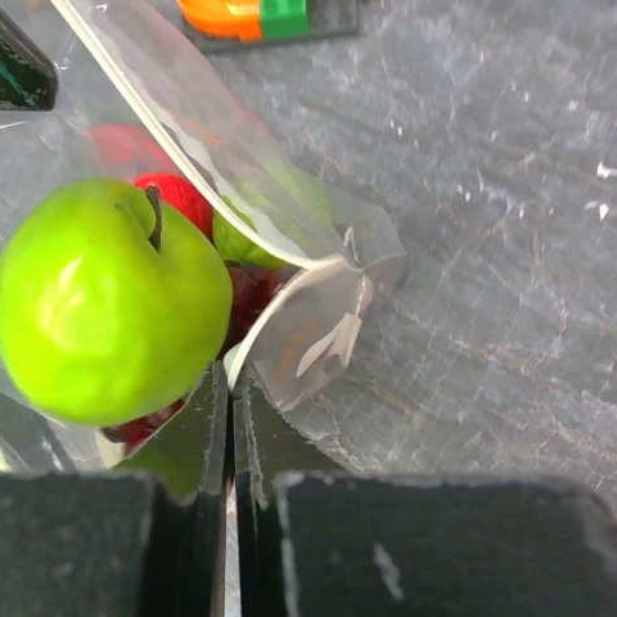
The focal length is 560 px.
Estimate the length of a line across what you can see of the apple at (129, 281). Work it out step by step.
Physical span ≈ 7.6 cm
Edges: (20, 391), (190, 221)
Apparent span = √((190 - 20)² + (391 - 221)²) = 240 px
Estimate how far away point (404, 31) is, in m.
0.368
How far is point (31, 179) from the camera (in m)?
0.394
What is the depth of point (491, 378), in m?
0.299
